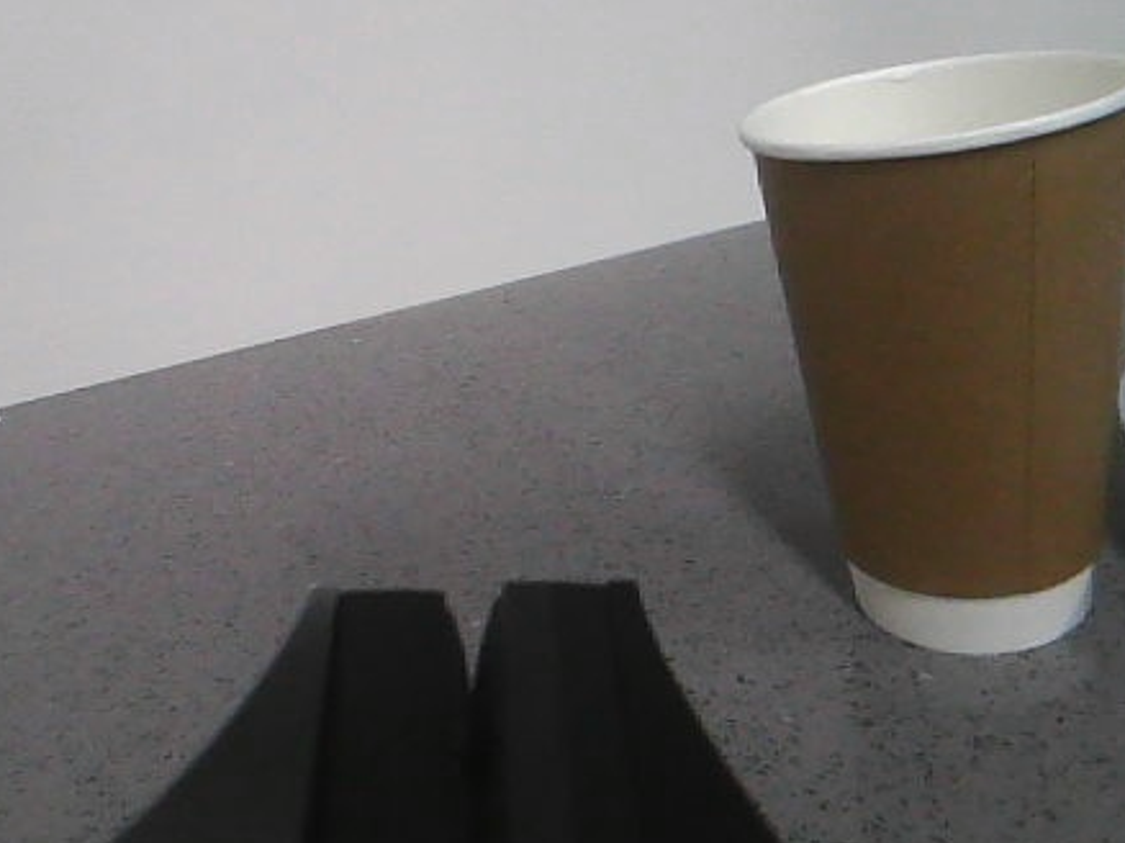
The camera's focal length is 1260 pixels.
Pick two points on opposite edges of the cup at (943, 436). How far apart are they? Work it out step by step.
Physical span ≈ 15.0 cm
Edges: (943, 60), (943, 651)
Span in the image = 651 − 60 = 591 px
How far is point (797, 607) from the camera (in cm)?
34.4
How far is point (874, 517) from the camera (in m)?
0.31
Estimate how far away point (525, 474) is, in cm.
45.7
